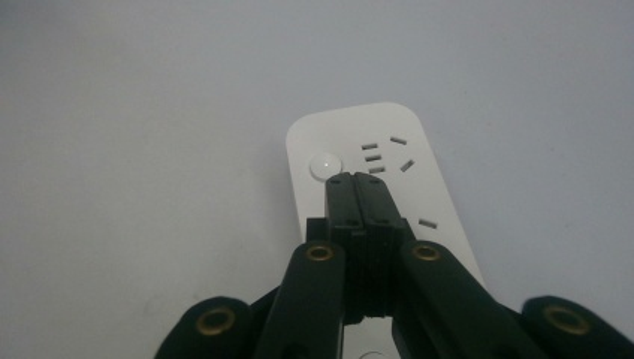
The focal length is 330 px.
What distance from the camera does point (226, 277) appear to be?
0.16 meters

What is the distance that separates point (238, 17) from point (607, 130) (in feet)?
0.84

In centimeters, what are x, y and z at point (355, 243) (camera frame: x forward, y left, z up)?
(7.3, -0.9, -1.4)

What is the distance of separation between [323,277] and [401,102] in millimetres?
165

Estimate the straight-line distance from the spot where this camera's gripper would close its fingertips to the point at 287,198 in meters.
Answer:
0.07

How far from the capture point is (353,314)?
7.6cm

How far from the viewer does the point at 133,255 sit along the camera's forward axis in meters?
0.16

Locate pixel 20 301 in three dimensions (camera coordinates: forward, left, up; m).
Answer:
(0.152, 0.139, -0.057)

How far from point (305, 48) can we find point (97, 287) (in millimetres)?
186

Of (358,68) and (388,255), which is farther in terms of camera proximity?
(358,68)

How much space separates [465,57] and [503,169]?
0.09 metres

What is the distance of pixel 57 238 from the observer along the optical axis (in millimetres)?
165

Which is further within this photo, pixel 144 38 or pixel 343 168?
pixel 144 38

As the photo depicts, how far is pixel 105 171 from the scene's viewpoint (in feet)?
0.60

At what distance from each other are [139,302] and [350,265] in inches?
4.97

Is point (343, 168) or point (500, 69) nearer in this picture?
point (343, 168)

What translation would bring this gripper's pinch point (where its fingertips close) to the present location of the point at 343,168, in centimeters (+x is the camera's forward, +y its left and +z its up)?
(3.6, -0.3, 1.2)

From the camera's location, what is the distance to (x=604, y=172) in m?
0.18

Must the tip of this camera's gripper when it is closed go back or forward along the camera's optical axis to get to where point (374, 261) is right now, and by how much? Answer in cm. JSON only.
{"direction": "back", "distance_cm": 3.8}

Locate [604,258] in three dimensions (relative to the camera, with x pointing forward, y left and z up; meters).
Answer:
(0.162, -0.145, -0.040)

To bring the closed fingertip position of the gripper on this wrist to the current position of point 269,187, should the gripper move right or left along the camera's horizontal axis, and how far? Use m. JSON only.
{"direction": "left", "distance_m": 0.034}

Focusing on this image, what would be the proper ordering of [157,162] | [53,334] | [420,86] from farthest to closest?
[420,86] > [157,162] > [53,334]

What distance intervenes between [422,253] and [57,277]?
0.17 metres

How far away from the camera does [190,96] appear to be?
206 millimetres

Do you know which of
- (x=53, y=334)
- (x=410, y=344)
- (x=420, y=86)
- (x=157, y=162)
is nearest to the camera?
(x=410, y=344)

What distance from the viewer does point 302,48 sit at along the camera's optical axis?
0.23 m

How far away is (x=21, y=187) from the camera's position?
177 mm
